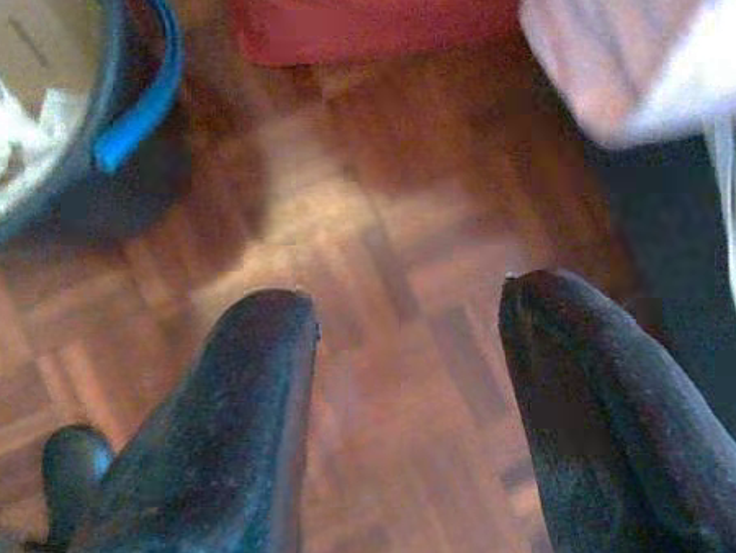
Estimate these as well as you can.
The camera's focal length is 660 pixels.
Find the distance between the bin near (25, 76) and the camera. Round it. 54 cm
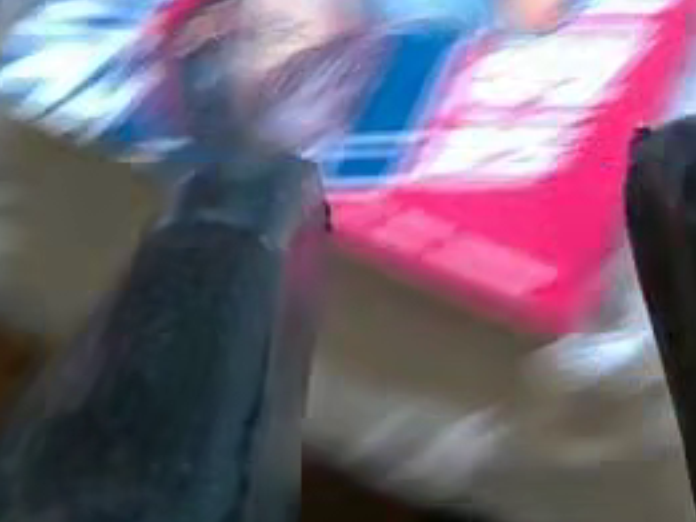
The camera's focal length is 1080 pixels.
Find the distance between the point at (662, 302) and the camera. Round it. 10 cm
